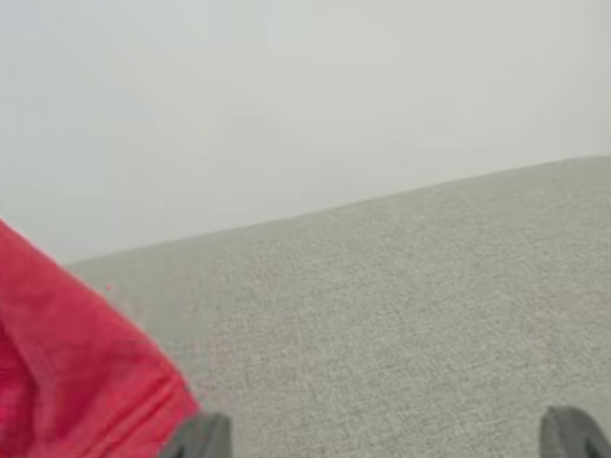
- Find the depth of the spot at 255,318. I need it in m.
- 0.368 metres.
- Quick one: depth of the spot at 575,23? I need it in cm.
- 66.0 centimetres.
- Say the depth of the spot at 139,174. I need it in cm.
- 66.7 centimetres.
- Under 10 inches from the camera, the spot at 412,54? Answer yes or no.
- No.
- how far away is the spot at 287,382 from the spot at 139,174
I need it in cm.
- 38.9 centimetres.
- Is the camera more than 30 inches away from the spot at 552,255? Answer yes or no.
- No.
